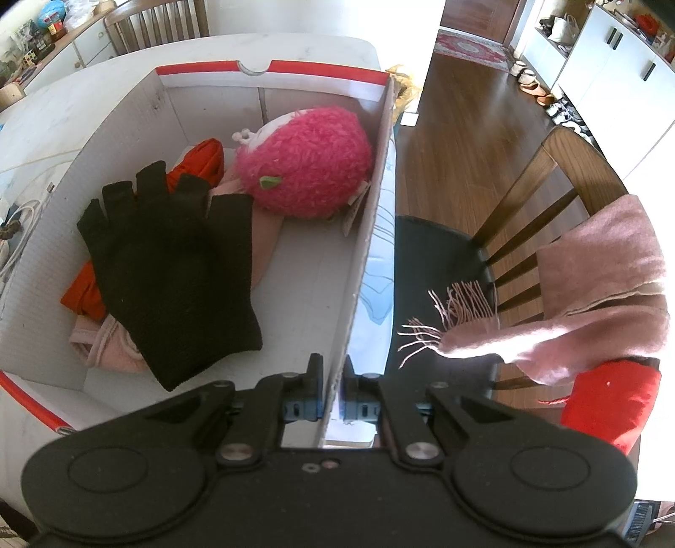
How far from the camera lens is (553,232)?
1.127 meters

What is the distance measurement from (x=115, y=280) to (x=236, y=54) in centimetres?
41.9

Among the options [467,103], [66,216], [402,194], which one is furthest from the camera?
[467,103]

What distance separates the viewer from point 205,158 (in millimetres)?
244

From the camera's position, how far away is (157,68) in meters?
0.199

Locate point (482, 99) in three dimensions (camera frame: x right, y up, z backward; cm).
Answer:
(93.8, 117.4, -152.3)

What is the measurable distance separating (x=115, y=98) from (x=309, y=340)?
0.506 meters

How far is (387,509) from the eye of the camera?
0.042 meters

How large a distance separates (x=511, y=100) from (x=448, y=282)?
6.117 feet

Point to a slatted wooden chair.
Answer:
[549,198]

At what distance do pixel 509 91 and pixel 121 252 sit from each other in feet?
7.927

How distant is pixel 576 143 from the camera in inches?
12.84

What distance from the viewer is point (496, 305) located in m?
0.577

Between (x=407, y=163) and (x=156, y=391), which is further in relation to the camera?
(x=407, y=163)

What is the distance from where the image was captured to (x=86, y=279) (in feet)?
0.598

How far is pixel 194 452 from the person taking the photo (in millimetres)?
53

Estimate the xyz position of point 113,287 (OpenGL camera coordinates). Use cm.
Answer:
(-15.0, 0.1, -17.9)

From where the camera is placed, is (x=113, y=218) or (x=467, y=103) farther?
(x=467, y=103)
